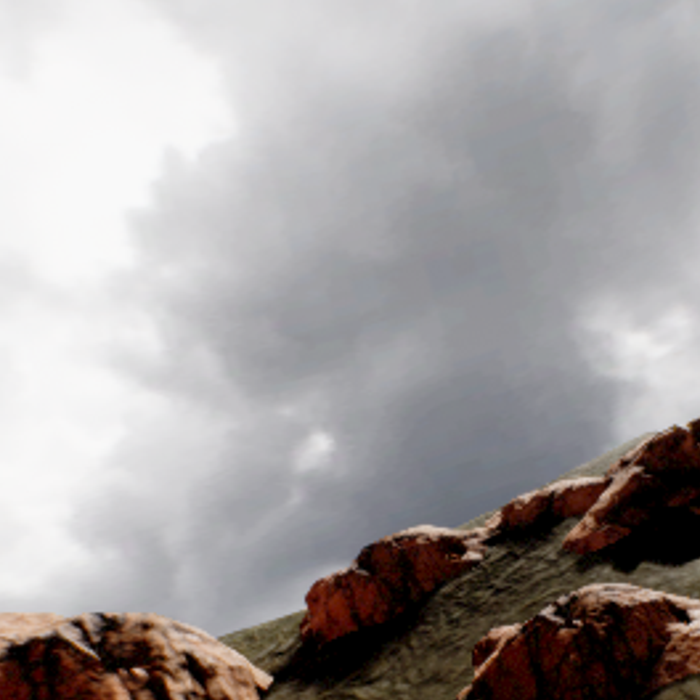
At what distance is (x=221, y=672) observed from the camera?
28.6 m

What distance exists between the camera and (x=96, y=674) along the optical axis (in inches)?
1027

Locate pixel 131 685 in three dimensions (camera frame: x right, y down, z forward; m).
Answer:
(-6.84, 10.67, 26.17)

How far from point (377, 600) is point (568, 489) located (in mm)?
8688

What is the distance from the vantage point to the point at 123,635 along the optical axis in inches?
1126

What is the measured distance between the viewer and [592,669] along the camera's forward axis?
747 inches

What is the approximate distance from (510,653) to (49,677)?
1437 centimetres

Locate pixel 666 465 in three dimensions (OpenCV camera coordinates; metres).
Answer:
(11.38, 4.20, 29.05)

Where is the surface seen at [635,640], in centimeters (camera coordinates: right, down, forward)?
(713, 728, 1952)

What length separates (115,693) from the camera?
84.3 feet

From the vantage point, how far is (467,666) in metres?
24.5

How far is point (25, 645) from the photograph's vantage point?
26905mm

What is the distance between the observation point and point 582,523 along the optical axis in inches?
1128

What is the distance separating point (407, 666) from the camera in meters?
27.0
